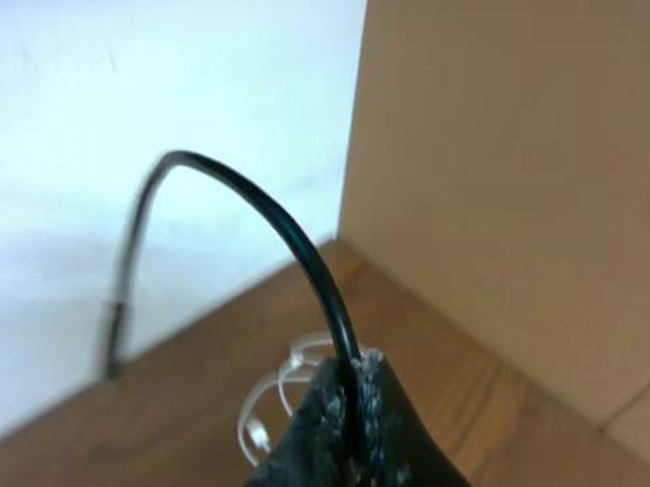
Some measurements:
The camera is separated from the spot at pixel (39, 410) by 422 millimetres.
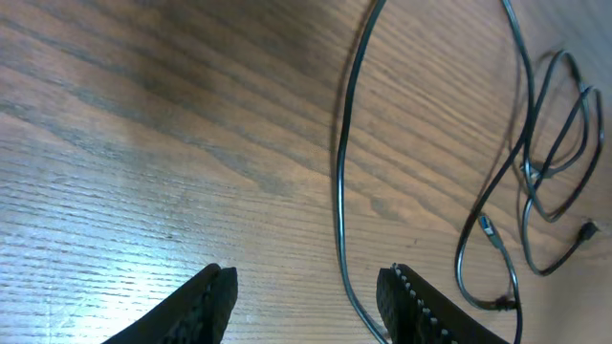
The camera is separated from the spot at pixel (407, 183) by 225 millimetres.
